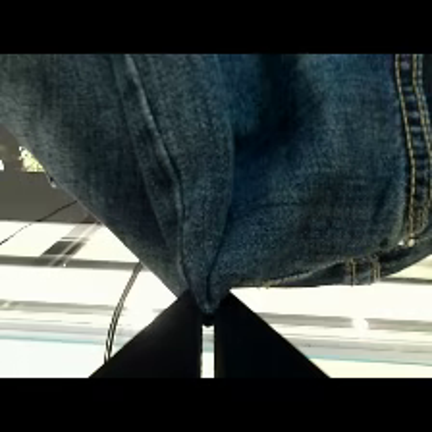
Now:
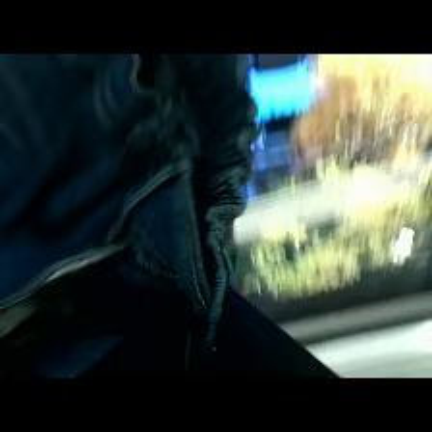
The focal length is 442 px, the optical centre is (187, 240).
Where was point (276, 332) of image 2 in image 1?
on the gripper
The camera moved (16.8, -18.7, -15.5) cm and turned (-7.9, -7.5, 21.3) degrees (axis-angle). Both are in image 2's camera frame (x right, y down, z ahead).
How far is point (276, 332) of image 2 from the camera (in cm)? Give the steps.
In image 1: it moves with the camera, so can't triangulate
Depth ≈ 12.0 cm
